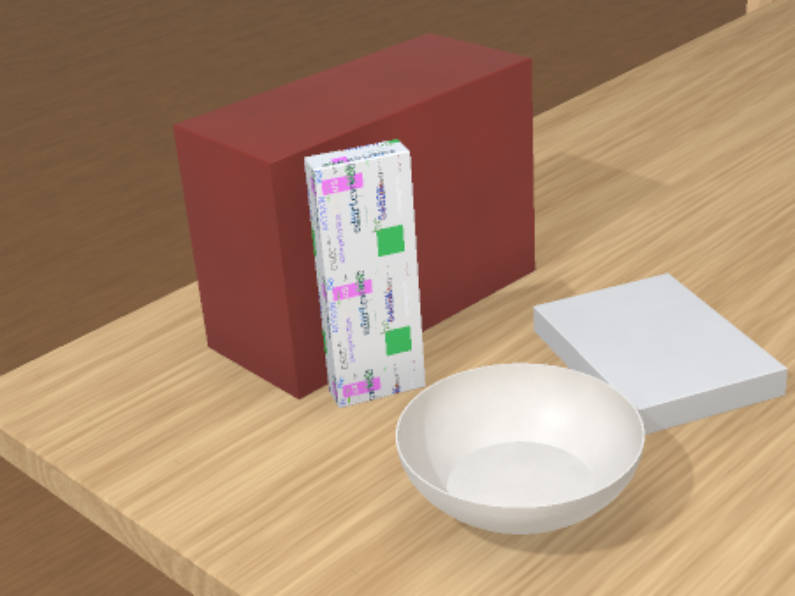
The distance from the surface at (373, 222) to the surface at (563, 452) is 17.4 centimetres.
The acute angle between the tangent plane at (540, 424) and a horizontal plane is 42°.
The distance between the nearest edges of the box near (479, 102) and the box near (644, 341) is 5.7 centimetres.
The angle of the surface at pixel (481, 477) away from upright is 90°.
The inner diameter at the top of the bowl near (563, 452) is 13.2 centimetres.
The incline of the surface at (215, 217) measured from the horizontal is 90°.
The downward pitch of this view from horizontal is 29°.
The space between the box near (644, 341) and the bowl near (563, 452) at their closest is 2.7 centimetres.
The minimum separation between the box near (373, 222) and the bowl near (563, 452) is 6.1 centimetres.
